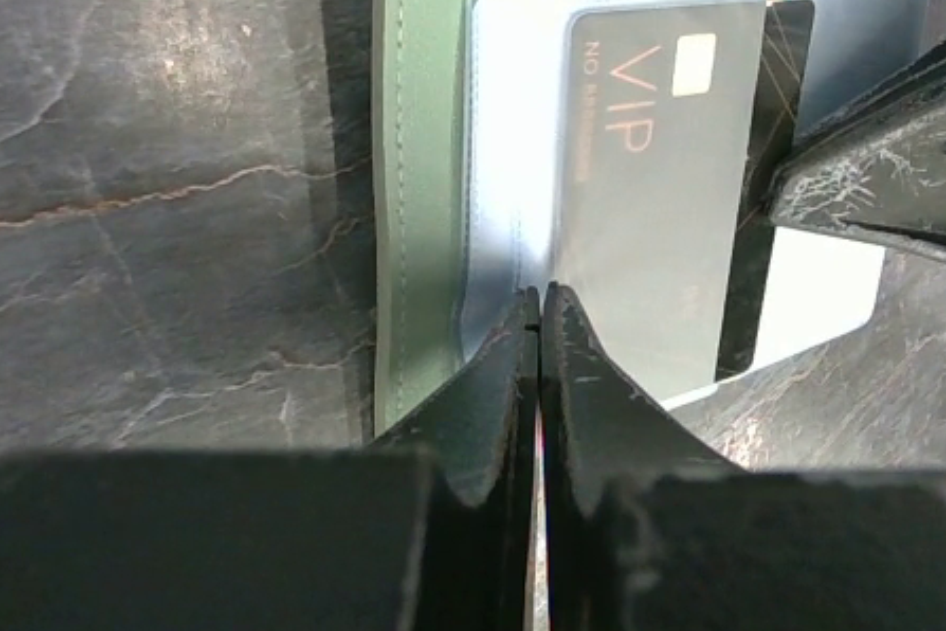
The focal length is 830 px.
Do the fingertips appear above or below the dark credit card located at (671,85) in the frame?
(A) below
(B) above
A
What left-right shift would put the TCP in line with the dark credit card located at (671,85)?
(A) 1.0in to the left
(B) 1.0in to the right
B
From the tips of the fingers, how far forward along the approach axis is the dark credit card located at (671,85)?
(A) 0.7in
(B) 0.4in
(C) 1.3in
C
